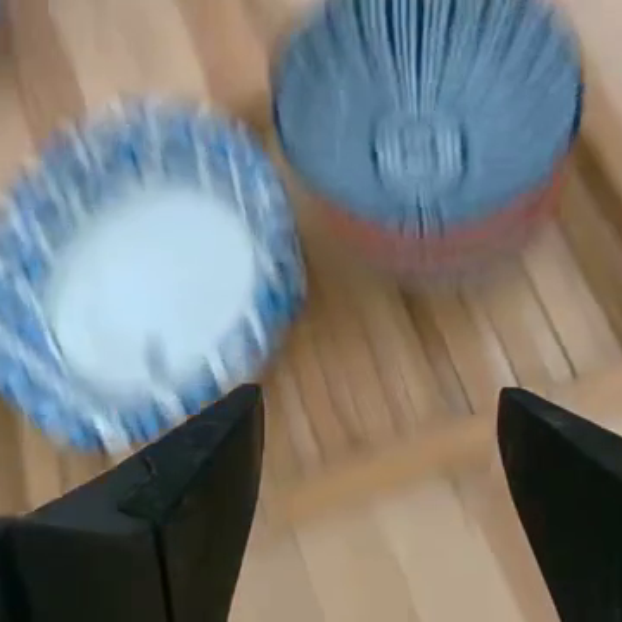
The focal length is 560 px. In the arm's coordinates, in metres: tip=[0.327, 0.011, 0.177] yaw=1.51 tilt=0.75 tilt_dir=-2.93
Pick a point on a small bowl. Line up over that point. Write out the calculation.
Small bowl: at (139, 273)
Where the gripper would land: (446, 476)
Offset right in the picture ≈ -0.163 m
Offset up in the picture ≈ 0.111 m
Picture right, in the arm's axes = (cos(yaw), sin(yaw)) = (cos(1.51), sin(1.51)) = (0.061, 0.998)
Picture up, in the arm's axes = (-sin(yaw), cos(yaw)) = (-0.998, 0.061)
Move = offset right × picture right + offset up × picture up = -0.163 × (0.061, 0.998) + 0.111 × (-0.998, 0.061) = (-0.121, -0.156) m
Target = tip + move = (0.327, 0.011) + (-0.121, -0.156) = (0.206, -0.145) m
Distance to move = √((-0.121)² + (-0.156)²) = 0.197 m
Lined up already (within 0.02 m)? 0.197 ≥ 0.02, so no
